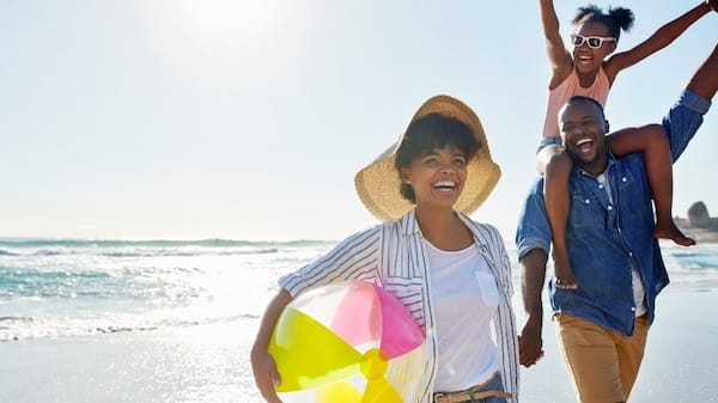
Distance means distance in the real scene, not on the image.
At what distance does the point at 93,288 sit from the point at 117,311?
158 inches

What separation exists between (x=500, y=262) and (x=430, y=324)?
451 mm

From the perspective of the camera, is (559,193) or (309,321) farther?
(559,193)

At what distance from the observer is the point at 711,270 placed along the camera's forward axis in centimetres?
1709

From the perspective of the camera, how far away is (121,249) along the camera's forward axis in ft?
118

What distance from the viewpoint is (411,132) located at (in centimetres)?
290

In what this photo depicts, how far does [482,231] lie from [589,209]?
64 centimetres

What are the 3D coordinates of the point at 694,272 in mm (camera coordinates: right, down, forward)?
(7984, 1679, 16891)

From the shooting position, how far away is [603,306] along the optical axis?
10.3 ft

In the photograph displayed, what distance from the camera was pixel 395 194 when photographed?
3148mm

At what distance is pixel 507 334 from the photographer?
272 centimetres

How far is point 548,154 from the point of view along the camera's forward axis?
3285mm

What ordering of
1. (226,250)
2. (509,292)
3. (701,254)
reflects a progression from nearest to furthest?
(509,292), (701,254), (226,250)

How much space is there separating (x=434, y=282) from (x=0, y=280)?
1666 centimetres

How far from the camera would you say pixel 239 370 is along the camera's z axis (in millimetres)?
6801

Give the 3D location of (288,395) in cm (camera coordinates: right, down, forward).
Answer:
(-23, 63, 229)

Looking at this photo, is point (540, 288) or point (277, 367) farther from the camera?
point (540, 288)

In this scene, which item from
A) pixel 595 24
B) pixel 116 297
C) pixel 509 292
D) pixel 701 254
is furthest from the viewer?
pixel 701 254

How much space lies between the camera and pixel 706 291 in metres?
12.5

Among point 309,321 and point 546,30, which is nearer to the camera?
point 309,321

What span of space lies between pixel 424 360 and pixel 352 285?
1.17ft

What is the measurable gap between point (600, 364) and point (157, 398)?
4.01 metres

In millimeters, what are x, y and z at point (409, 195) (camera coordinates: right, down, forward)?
(222, -26, 3100)
